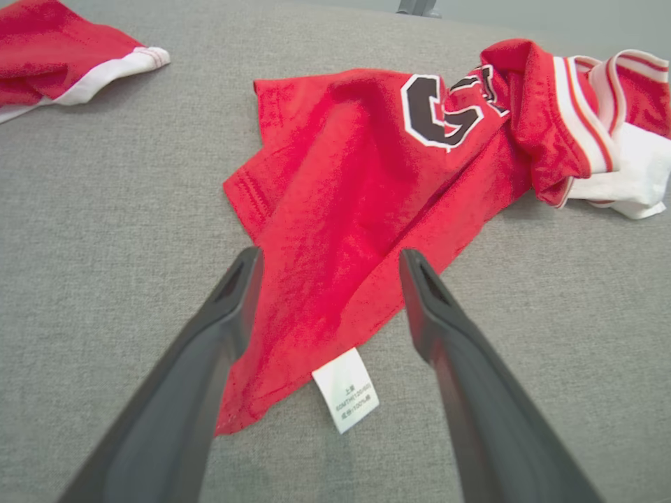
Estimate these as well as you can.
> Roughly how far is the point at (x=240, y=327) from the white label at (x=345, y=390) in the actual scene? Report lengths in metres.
0.106 m
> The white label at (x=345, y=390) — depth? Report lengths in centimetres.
17.2 cm
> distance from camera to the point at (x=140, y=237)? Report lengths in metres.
0.194 m
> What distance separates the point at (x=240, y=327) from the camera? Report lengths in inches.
3.3 in
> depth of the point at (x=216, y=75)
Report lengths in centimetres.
26.5 cm
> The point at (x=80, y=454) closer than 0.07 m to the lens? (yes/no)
no
